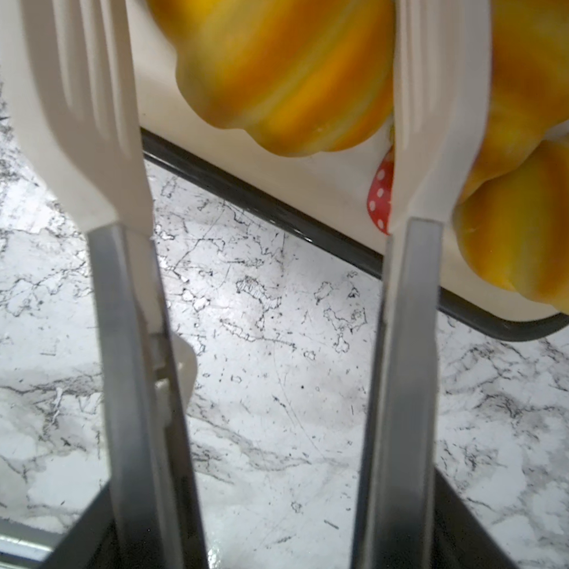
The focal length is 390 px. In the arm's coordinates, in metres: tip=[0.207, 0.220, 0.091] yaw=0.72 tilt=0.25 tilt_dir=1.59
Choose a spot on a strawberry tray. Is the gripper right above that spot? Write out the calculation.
Strawberry tray: at (314, 181)
Where the gripper would land: (248, 296)
Gap right in the picture ≈ 0.027 m
Gap up in the picture ≈ 0.048 m
Picture right, in the arm's axes = (cos(yaw), sin(yaw)) = (cos(0.72), sin(0.72)) = (0.752, 0.659)
Picture up, in the arm's axes = (-sin(yaw), cos(yaw)) = (-0.659, 0.752)
Move = gap right × picture right + gap up × picture up = 0.027 × (0.752, 0.659) + 0.048 × (-0.659, 0.752) = (-0.011, 0.054) m
New position = tip + move = (0.207, 0.220) + (-0.011, 0.054) = (0.196, 0.274) m
Length of the move = √((-0.011)² + 0.054²) = 0.055 m
Lined up (within 0.02 m)? 0.055 ≥ 0.02, so no
